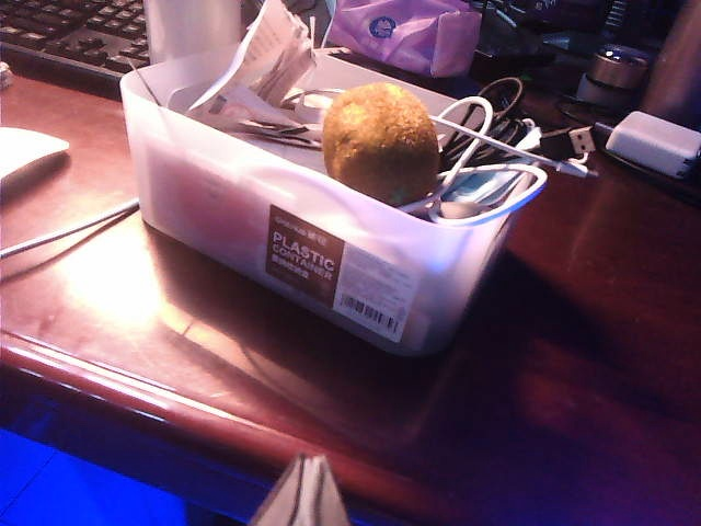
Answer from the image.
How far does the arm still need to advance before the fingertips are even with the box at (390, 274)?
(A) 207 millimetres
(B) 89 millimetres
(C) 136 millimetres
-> C
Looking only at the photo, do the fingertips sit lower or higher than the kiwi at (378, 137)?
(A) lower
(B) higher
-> A
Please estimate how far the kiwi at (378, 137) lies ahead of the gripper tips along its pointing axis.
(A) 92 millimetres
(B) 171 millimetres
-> B
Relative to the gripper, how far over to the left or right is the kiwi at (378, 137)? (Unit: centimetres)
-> right: 1.6 centimetres
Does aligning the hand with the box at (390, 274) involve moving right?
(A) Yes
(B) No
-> A
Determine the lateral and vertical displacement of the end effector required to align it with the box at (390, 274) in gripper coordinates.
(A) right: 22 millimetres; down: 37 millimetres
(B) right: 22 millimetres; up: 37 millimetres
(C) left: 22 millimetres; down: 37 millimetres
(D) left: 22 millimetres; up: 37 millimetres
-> A
